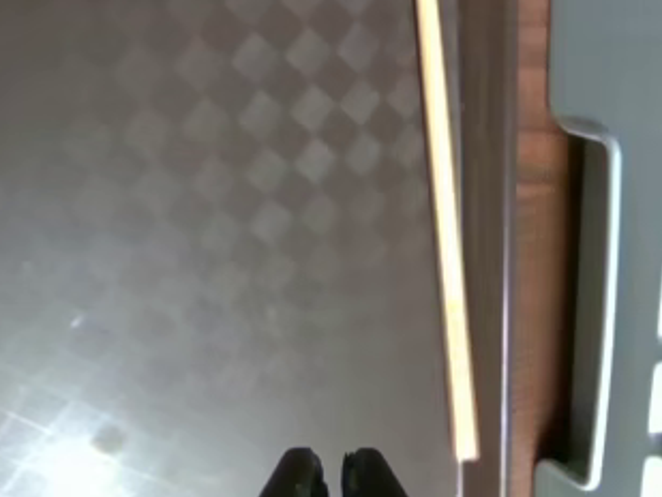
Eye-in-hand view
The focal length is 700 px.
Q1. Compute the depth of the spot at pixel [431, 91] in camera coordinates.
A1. 24.4 cm

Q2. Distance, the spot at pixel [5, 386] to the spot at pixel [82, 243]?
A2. 5.0 cm

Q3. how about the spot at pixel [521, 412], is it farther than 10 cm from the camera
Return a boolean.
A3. true

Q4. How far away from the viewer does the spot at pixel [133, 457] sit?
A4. 23.5 cm

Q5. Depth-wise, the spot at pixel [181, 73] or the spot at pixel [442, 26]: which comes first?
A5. the spot at pixel [181, 73]

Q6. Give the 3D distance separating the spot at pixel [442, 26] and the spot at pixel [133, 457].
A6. 18.0 cm

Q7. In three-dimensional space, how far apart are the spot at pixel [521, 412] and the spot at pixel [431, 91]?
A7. 15.1 cm

